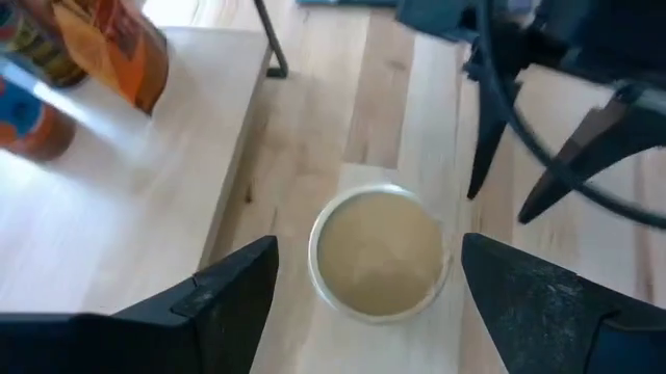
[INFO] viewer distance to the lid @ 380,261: 14.3 cm
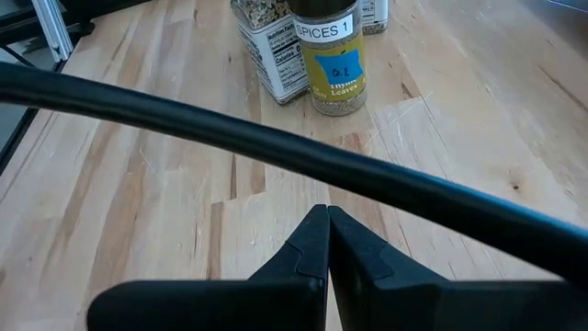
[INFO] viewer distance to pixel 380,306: 5.4 cm
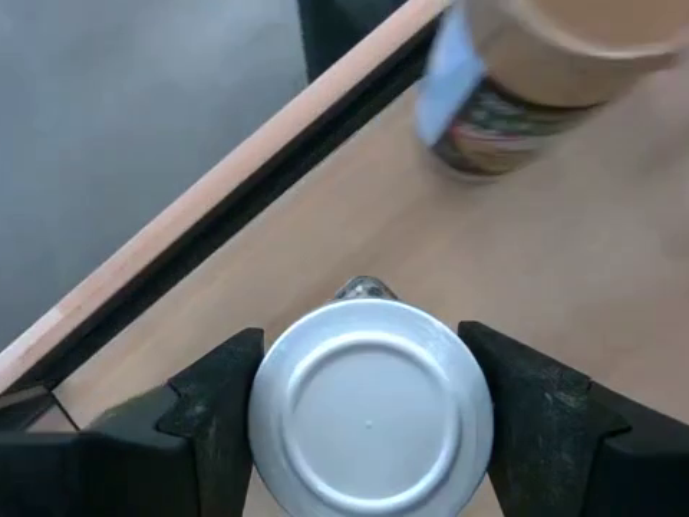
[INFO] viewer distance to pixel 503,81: 13.0 cm
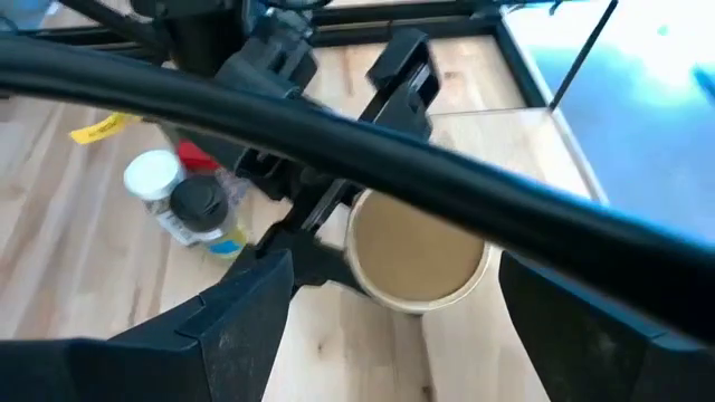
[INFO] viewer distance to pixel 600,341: 6.7 cm
